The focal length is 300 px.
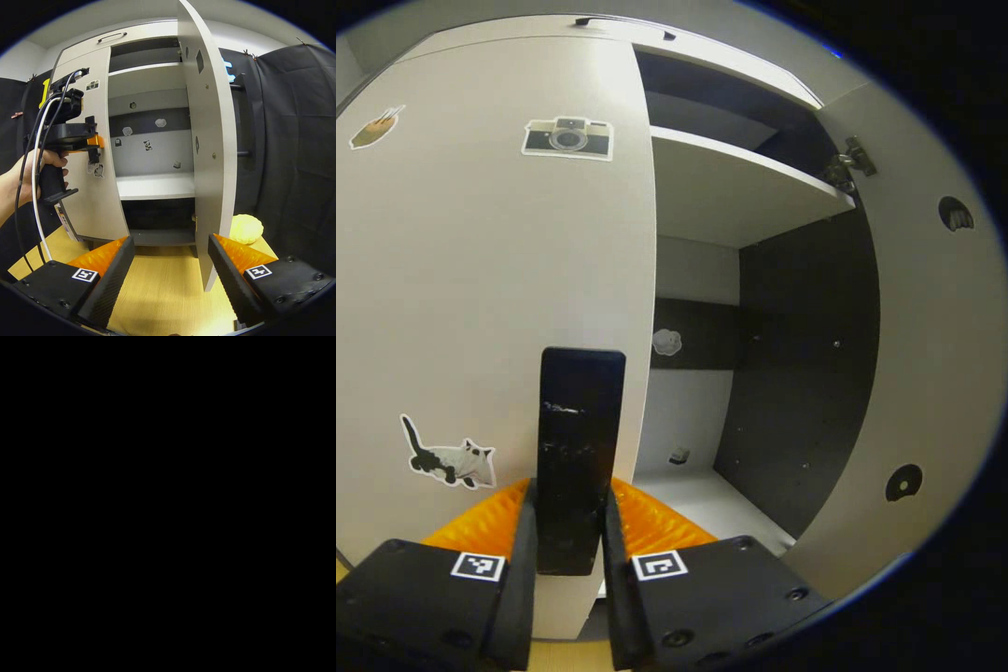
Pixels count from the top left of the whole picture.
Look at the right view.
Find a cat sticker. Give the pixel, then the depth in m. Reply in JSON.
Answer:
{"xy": [445, 458], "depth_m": 0.109}

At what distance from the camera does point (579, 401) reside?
0.10 meters

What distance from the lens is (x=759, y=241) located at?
449mm

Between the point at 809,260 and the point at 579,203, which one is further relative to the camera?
the point at 809,260

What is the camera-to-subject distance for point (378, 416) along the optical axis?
93 mm

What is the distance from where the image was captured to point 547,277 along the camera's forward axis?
4.91 inches

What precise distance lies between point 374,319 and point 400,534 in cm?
17.3

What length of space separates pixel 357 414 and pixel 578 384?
0.14m

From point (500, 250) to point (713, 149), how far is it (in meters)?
0.20

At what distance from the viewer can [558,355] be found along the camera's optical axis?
9.8 centimetres

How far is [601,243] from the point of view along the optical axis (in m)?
0.13

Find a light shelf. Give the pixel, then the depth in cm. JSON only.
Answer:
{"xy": [727, 191], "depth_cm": 28.5}

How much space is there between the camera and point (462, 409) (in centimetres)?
11.3

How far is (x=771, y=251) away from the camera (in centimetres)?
42.5

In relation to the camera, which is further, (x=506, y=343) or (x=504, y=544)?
(x=506, y=343)

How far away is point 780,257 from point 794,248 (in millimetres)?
31

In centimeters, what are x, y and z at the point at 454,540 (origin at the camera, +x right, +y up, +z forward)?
(-6.1, -7.8, 5.6)

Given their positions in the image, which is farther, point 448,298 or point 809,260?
point 809,260

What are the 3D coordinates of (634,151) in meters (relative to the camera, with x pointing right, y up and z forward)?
(-0.011, 0.116, 0.138)
